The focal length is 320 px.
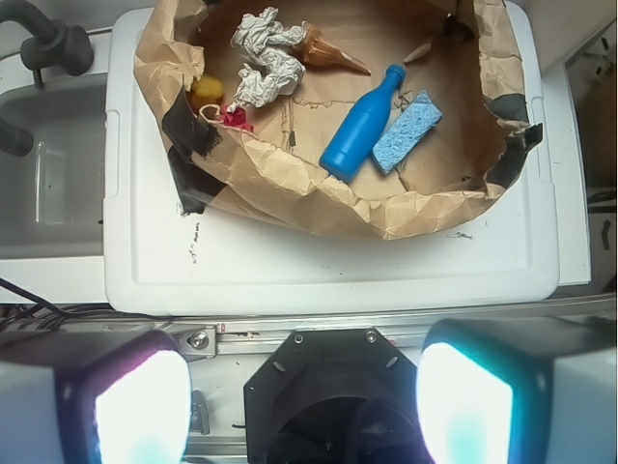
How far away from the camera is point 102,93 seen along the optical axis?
0.960 ft

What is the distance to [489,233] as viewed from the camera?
0.280 metres

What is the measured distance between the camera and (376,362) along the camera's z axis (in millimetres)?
262

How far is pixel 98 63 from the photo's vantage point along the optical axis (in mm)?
294

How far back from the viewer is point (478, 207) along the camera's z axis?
188 mm

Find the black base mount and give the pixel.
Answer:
(328, 388)

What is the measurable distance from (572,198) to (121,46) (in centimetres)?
45.5

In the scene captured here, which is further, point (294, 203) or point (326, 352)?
point (326, 352)

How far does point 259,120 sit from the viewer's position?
0.284m

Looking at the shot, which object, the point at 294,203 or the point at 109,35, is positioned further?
the point at 109,35

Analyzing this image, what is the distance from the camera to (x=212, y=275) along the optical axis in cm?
28.0

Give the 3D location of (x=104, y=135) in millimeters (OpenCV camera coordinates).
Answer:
(-178, -95, 291)

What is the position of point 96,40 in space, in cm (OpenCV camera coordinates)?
(-19.7, -19.5, 29.5)

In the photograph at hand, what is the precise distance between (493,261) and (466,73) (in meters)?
0.171

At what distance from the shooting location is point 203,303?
0.278 m

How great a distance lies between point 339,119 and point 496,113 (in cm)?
13.4

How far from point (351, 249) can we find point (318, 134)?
106mm
